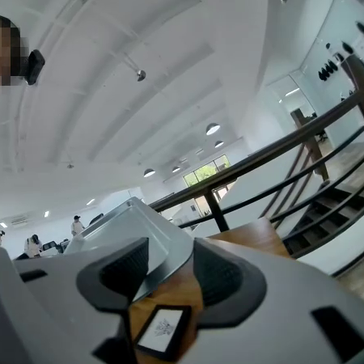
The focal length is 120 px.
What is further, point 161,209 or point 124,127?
point 124,127

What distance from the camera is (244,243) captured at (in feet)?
1.392

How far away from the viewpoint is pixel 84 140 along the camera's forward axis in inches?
115.77

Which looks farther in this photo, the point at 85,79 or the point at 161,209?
the point at 85,79

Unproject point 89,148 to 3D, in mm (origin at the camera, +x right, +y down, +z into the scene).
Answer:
(-3107, -1125, 3330)

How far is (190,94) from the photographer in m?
3.392

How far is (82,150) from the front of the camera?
3.178 metres

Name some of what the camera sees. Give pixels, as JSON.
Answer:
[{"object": "small black-framed card", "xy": [163, 329]}]

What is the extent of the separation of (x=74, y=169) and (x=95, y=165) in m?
0.886

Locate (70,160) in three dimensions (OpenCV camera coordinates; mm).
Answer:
(-3864, -726, 3206)

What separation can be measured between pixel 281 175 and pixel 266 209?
2.108 ft

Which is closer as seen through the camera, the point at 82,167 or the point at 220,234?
the point at 220,234

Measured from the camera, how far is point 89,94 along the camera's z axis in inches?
72.10

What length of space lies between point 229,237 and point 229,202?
1778mm

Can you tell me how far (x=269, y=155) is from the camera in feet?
1.936

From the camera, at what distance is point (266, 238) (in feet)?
1.235

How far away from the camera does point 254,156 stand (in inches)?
24.53

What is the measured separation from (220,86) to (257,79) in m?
2.098
